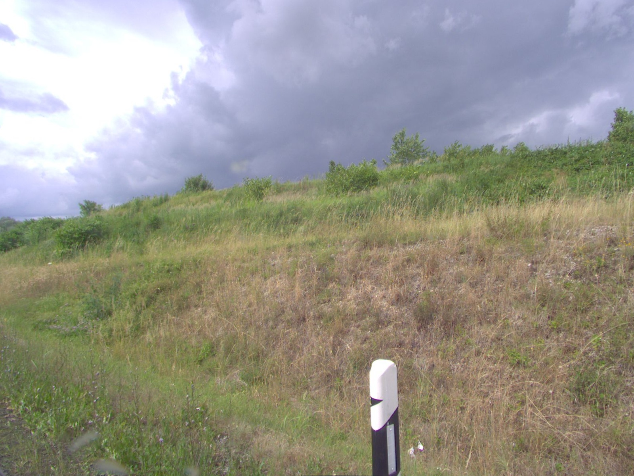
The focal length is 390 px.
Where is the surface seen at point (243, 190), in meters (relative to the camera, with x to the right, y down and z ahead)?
(-5.88, -3.65, 31.42)

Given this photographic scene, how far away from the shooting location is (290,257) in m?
8.86

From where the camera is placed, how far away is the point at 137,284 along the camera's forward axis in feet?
32.8

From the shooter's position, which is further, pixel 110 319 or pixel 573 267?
pixel 110 319

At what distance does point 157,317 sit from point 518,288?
7.10m

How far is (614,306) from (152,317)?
26.9 feet

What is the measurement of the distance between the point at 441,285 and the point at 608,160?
16.1 meters

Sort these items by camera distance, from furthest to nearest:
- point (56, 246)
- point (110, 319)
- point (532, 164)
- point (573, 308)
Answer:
point (56, 246)
point (532, 164)
point (110, 319)
point (573, 308)

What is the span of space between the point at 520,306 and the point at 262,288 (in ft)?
15.7

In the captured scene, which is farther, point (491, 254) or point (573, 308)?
point (491, 254)

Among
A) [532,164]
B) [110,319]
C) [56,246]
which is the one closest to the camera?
[110,319]

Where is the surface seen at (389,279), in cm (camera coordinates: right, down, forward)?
(124, 68, 660)

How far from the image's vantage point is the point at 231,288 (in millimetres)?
8381

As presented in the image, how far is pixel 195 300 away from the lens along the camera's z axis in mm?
8633

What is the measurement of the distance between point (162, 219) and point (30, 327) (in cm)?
1518

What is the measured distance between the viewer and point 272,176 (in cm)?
2605

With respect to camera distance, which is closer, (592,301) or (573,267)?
(592,301)

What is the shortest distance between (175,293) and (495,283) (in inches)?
271

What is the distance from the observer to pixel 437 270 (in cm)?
640

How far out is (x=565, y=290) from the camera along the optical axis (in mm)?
5091

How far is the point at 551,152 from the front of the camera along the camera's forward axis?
19410mm

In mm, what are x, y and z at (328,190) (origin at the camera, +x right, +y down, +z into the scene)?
(632, -2504, 21257)

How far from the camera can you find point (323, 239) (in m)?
9.57
